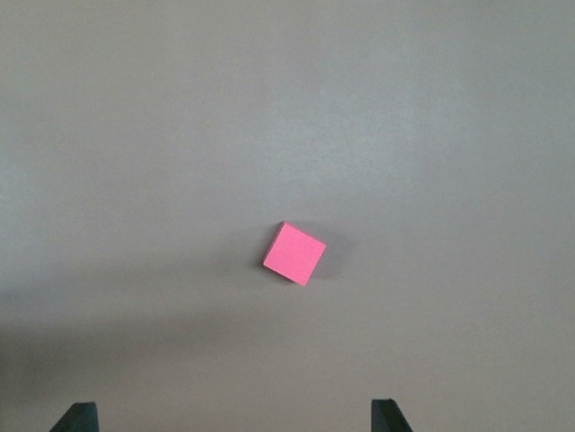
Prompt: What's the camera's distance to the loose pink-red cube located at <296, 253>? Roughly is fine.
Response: In camera coordinates, the loose pink-red cube located at <296, 253> has a depth of 58 cm.

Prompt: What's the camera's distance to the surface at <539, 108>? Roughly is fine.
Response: In camera coordinates, the surface at <539, 108> has a depth of 65 cm.

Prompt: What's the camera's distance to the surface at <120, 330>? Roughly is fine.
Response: In camera coordinates, the surface at <120, 330> has a depth of 63 cm.

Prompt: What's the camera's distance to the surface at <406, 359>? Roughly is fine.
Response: In camera coordinates, the surface at <406, 359> has a depth of 66 cm.

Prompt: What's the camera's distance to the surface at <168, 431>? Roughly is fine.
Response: In camera coordinates, the surface at <168, 431> has a depth of 64 cm.

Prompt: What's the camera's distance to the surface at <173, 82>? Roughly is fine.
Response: In camera coordinates, the surface at <173, 82> has a depth of 62 cm.

